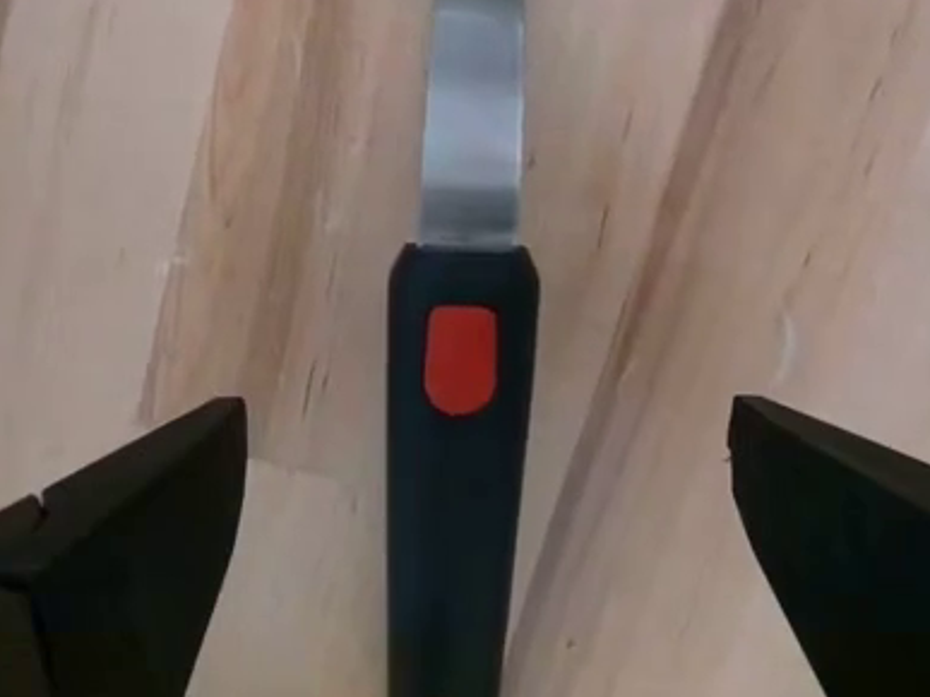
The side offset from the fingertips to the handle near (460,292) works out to 4 millimetres left.
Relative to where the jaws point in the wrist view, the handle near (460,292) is 12 millimetres up.
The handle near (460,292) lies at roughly 131 millimetres from the camera.
